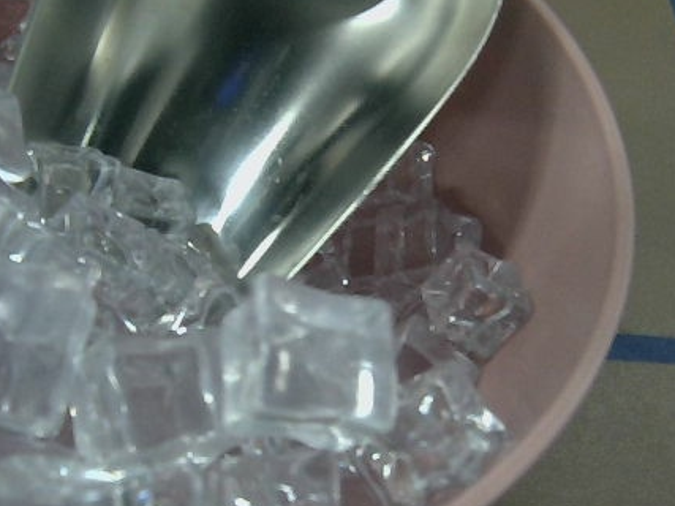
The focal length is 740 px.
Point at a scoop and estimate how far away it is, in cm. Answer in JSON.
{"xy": [264, 68], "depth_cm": 18.9}
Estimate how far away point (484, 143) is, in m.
0.203
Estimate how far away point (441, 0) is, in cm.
18.2
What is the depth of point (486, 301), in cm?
18.1
